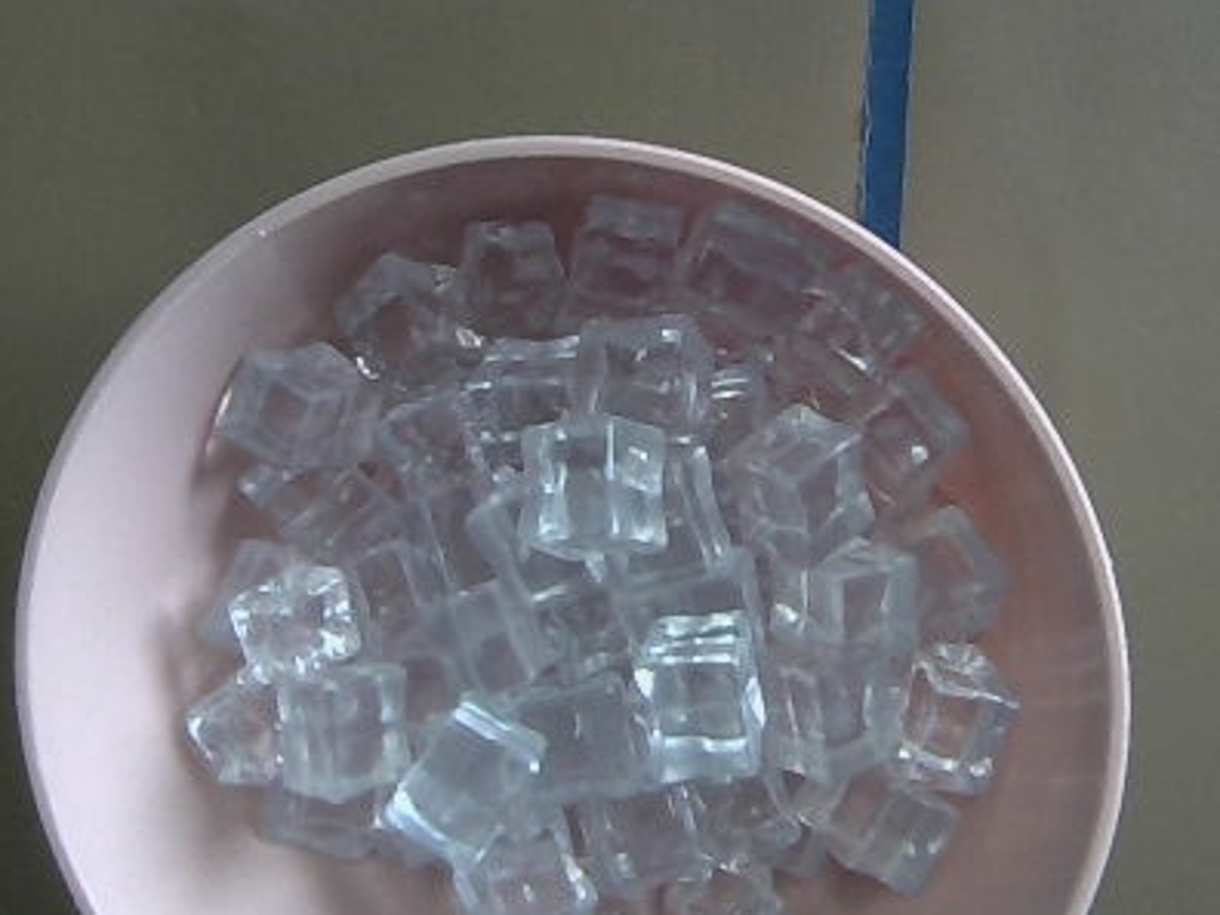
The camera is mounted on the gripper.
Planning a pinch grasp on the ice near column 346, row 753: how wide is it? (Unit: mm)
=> 26 mm.
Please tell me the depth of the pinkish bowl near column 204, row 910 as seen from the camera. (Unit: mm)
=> 289 mm.
